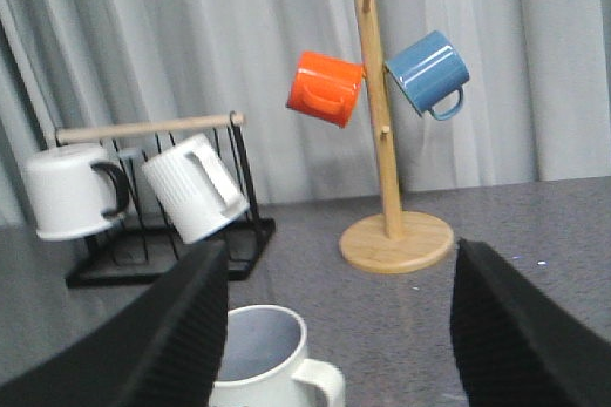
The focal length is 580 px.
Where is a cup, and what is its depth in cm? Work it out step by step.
Pixel: (429, 69)
Edges: (407, 96), (463, 59)
Apparent size = sqrt((463 - 407)**2 + (96 - 59)**2) = 67 px
Actual size ~ 6.8 cm
Distance = focal length * actual size / apparent size = 580 * 6.8 / 67 = 58.9 cm
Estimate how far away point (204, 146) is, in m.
0.611
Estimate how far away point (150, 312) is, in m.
0.088
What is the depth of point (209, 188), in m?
0.629
